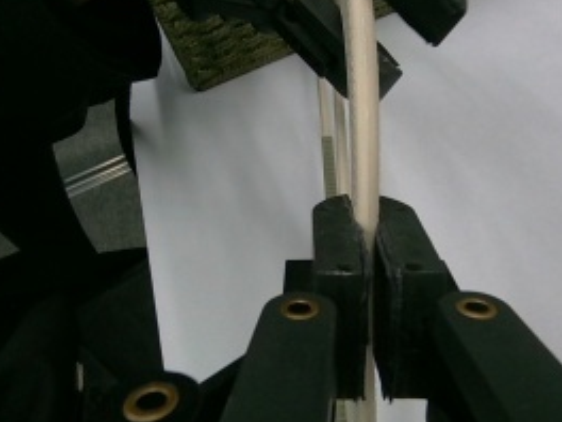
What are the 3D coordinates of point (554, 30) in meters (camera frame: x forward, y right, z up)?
(0.304, 0.191, 0.125)

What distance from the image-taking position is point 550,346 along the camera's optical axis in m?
0.181

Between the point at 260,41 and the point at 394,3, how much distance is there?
0.695 ft

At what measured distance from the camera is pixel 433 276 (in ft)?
0.247

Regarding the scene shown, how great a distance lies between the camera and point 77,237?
525mm

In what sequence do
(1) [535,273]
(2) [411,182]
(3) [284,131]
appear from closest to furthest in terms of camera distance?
1. (1) [535,273]
2. (2) [411,182]
3. (3) [284,131]

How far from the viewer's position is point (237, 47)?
0.360 metres

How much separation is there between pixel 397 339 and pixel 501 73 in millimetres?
274

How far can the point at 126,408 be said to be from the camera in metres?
0.057

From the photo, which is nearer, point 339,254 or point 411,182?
point 339,254

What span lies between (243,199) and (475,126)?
5.81 inches

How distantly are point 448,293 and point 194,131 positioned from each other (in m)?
0.294

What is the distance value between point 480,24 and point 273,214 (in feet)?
0.711

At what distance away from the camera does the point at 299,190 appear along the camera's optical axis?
0.912ft

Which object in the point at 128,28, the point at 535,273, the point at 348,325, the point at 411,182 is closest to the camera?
the point at 348,325

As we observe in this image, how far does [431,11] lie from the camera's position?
154 millimetres

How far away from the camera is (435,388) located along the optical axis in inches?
2.78

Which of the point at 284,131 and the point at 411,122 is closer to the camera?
the point at 411,122

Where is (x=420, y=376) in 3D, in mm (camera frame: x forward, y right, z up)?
(78, 24, -28)

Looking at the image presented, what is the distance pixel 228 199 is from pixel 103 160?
1.284 m

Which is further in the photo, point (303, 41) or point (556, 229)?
point (556, 229)

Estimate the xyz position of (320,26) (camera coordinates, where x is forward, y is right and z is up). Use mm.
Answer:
(136, 12, 55)

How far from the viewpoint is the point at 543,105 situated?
265mm
